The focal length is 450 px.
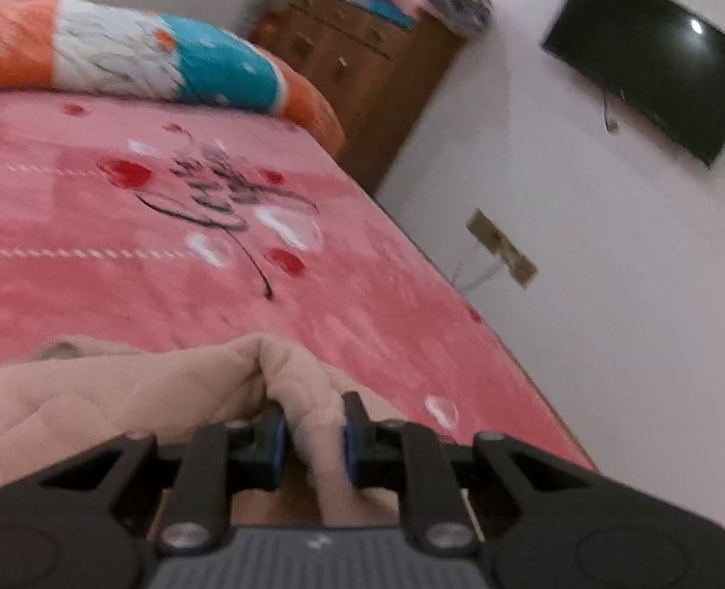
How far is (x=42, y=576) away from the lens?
0.127ft

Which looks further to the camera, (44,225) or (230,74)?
(230,74)

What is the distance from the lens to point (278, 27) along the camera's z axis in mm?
1743

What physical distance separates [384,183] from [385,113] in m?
0.349

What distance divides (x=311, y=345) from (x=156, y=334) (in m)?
0.163

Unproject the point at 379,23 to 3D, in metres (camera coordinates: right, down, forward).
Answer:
(0.082, -0.957, 1.375)

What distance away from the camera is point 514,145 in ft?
4.623

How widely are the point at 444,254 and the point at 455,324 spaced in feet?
3.459

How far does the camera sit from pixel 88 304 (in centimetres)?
35.5

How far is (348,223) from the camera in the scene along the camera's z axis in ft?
2.282

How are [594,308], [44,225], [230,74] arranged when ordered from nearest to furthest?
[44,225], [230,74], [594,308]

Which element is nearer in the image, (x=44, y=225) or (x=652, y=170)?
(x=44, y=225)

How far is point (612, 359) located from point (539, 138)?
0.748 metres

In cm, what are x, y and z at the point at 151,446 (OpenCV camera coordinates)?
(-4.5, 3.3, 8.6)

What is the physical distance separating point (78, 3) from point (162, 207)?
622mm

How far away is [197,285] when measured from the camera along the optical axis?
44.4 cm

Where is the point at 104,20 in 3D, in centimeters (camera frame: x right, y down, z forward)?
(-49.1, -54.6, 64.4)

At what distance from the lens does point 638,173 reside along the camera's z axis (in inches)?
44.57

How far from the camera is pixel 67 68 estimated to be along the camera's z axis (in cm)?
58.0

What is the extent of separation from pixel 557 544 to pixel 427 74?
166.8cm

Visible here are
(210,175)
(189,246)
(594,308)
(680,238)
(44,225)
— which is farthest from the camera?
(594,308)

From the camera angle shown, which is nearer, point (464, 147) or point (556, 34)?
point (556, 34)

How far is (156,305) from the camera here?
39.9 cm
